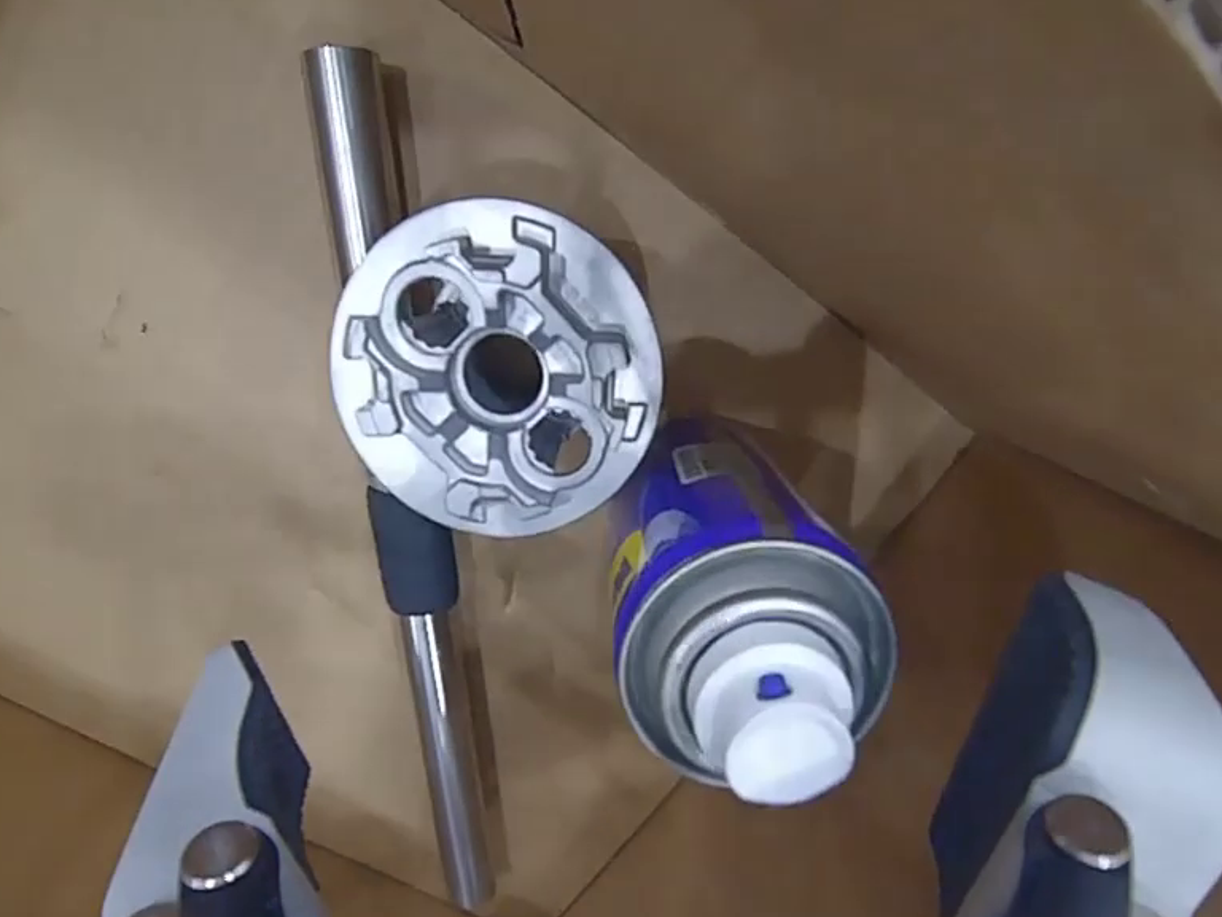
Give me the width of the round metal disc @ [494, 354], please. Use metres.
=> About 0.062 metres.
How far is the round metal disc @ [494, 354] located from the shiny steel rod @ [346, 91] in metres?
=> About 0.069 metres, straight-line.
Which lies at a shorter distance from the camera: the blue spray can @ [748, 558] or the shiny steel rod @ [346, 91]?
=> It looks like the blue spray can is nearer.
